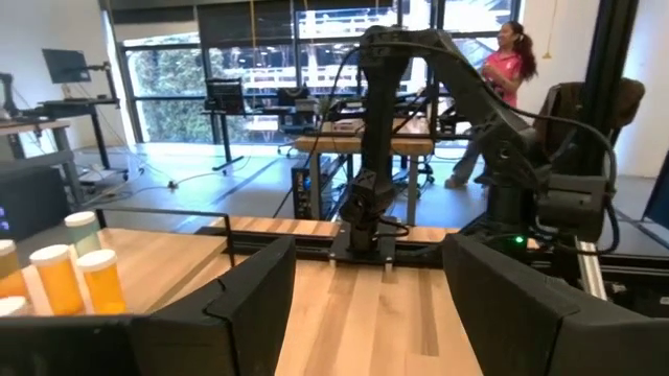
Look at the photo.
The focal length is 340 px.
Operator: how much to nudge the hand left or right for the white cap at pixel [96, 260]
Robot: 21.6 centimeters to the left
Operator: gap between jaw tips and the small orange bottle at pixel [49, 259]?
Robot: around 31.7 centimeters
Operator: How far is the white cap at pixel [96, 260] from the tool's pointing line, up or down, in the wrist camera image?
Robot: 9.7 centimeters down
